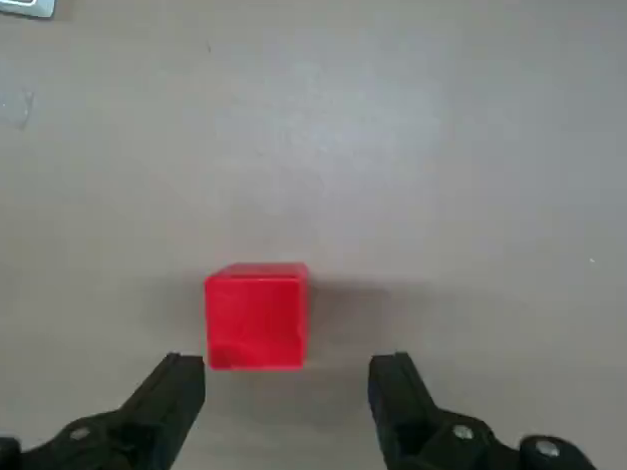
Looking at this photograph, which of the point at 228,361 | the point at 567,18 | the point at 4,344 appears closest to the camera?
the point at 228,361

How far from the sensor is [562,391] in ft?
0.787

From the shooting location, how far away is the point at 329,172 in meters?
0.239

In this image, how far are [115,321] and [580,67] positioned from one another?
326 mm

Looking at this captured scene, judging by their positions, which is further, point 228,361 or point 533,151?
point 533,151

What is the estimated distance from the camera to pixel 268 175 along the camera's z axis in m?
0.240

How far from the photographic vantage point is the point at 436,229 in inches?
9.36

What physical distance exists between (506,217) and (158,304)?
224 mm

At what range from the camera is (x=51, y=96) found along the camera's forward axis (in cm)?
24.3

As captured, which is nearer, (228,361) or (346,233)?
(228,361)

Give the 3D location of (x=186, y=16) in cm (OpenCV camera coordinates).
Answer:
(-7.8, -13.4, 23.8)

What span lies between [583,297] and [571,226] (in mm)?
44

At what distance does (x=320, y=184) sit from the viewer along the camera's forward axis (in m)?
0.239

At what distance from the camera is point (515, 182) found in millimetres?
235

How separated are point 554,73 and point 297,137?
0.520 ft

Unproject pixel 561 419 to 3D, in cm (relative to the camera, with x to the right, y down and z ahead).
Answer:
(15.6, 11.7, 24.1)

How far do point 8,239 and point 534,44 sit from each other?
0.349 meters

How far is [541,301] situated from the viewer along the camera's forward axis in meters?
0.238

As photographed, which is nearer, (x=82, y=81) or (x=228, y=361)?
(x=228, y=361)

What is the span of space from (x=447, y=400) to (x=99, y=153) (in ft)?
0.883

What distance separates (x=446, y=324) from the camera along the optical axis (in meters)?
0.240

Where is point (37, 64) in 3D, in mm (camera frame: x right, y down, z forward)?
(-172, -107, 242)

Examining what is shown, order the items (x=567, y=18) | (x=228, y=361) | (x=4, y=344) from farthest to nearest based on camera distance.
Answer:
(x=4, y=344), (x=567, y=18), (x=228, y=361)
